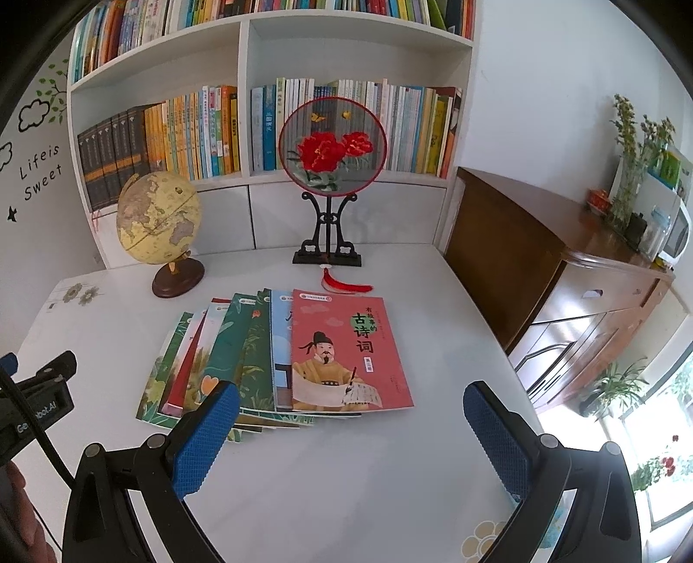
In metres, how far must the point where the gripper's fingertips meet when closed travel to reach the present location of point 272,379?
0.247

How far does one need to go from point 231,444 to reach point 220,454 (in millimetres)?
22

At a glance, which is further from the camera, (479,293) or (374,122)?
(479,293)

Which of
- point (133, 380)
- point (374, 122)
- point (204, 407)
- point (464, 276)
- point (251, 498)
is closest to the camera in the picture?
point (204, 407)

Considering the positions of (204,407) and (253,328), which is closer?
(204,407)

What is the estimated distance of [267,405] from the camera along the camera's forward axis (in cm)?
31.6

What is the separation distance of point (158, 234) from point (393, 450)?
0.508 meters

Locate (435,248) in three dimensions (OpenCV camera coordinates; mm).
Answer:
(235, -161, 701)

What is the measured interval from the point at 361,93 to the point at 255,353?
0.569 metres

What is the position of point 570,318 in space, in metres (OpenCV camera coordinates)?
(0.490, 0.024, 0.444)

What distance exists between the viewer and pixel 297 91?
42.7 cm

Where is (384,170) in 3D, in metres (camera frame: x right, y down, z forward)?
(0.085, -0.336, 0.592)

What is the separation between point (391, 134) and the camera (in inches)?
20.89

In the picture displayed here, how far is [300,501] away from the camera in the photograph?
0.253 m

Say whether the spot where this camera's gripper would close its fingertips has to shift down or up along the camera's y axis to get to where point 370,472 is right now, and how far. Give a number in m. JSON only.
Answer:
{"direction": "down", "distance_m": 0.171}

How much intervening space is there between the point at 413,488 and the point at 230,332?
1.149 feet

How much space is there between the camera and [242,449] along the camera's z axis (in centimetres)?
29.2

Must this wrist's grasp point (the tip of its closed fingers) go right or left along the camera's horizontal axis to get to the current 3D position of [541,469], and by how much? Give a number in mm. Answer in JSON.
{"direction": "right", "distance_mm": 52}

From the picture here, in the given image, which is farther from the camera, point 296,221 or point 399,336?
point 296,221

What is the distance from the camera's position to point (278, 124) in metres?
0.474

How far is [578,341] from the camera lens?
0.557 metres

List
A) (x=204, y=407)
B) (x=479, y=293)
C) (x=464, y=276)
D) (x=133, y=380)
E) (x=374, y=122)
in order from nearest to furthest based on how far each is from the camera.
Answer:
(x=204, y=407)
(x=133, y=380)
(x=374, y=122)
(x=479, y=293)
(x=464, y=276)

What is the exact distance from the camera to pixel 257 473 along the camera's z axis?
27.2 cm

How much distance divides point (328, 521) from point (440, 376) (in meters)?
0.276

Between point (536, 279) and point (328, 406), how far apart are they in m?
0.396

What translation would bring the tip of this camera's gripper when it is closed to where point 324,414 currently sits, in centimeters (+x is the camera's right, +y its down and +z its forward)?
(-3.6, 10.7, 20.8)

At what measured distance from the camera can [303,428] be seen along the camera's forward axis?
326mm
